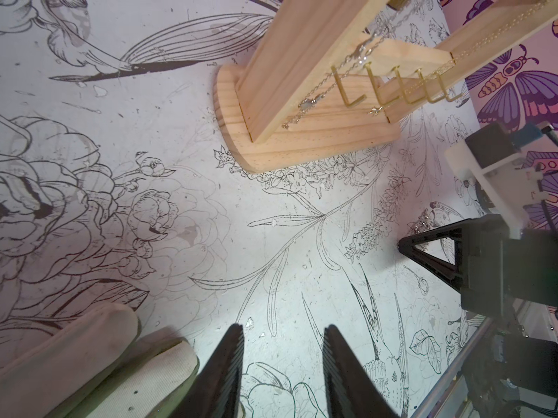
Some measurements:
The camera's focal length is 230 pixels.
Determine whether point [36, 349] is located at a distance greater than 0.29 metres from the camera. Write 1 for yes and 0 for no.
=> 0
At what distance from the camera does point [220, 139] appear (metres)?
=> about 0.193 metres
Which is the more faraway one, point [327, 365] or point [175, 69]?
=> point [175, 69]
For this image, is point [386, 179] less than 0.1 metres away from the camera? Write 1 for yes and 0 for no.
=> 0
